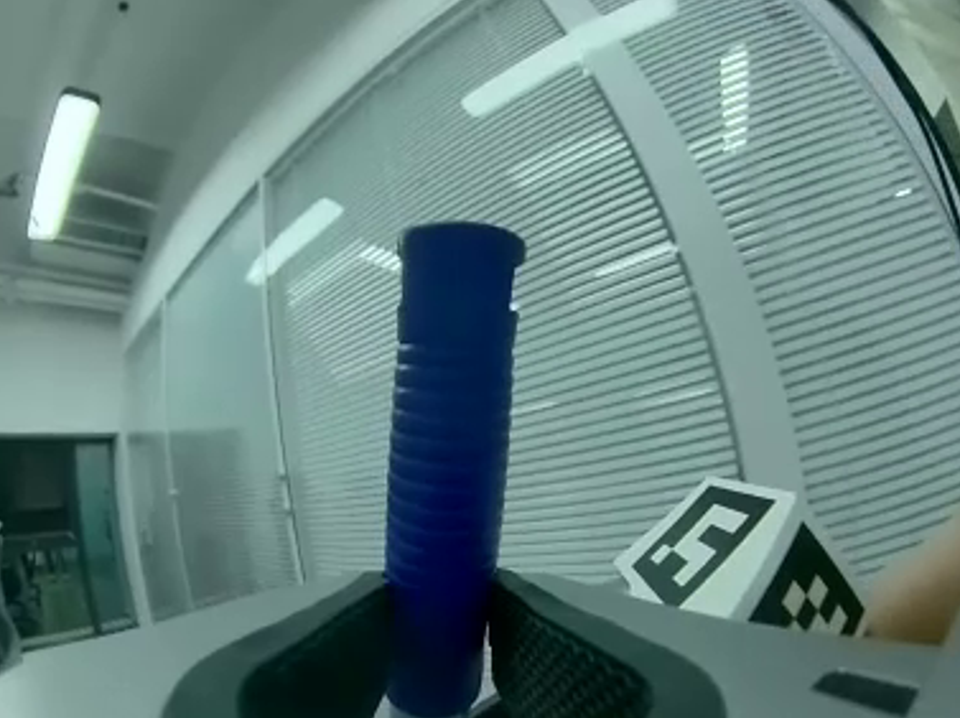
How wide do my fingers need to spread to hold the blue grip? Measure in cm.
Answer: 2.6
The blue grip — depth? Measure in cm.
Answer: 7.9
